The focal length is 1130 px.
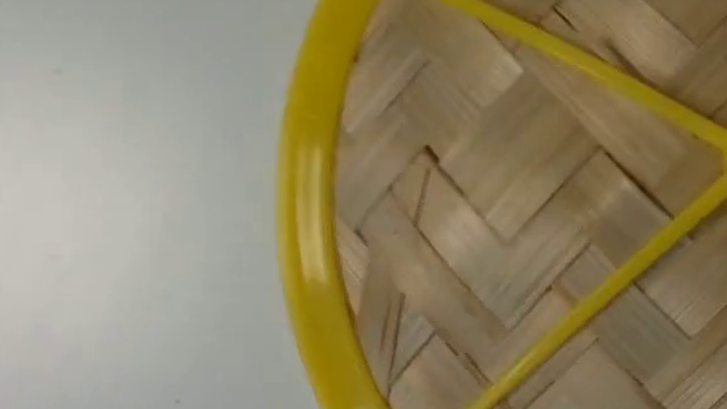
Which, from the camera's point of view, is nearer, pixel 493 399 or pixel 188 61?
pixel 493 399

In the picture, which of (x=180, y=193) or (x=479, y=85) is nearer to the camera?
(x=479, y=85)

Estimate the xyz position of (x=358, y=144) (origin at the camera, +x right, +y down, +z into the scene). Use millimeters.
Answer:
(-1, -15, 277)

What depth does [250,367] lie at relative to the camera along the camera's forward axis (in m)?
0.292

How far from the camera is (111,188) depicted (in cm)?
30.7

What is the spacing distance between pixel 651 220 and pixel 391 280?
0.211 ft

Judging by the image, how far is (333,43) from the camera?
285 mm

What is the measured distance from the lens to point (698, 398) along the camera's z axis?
237 mm

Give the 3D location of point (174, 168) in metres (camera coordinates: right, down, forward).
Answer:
(-0.047, -0.009, 0.302)

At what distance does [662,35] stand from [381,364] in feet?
0.331

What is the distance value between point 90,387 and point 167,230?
1.72 inches

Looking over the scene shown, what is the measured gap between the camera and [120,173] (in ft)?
1.005

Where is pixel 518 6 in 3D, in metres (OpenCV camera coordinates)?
(0.036, -0.047, 0.265)

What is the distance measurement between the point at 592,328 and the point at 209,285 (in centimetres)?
10.2

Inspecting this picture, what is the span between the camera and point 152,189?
0.303 meters

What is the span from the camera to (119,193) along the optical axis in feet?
1.003

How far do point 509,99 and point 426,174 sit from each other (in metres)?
0.027

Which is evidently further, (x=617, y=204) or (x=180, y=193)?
(x=180, y=193)

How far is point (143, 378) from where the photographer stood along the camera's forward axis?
29.9 cm

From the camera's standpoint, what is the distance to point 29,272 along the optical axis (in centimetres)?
31.1
